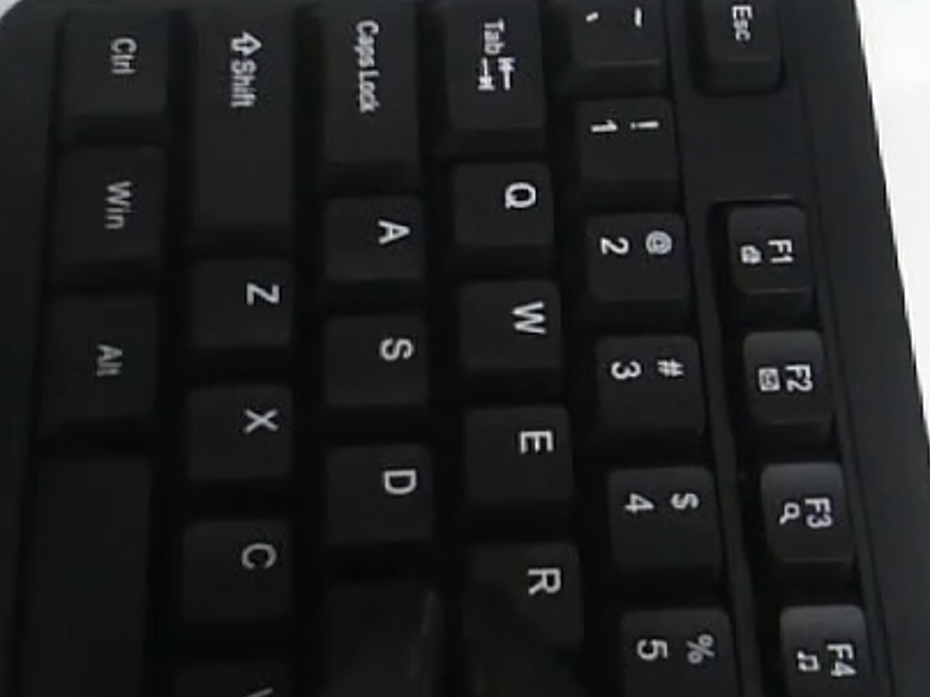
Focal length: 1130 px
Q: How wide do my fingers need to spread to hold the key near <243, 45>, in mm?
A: Looks like 15 millimetres.
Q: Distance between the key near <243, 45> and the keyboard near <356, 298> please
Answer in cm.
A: That's roughly 4.5 centimetres.
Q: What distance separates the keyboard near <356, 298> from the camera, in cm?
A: Close to 16.2 centimetres.
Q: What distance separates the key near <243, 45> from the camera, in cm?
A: Estimated at 17.3 centimetres.
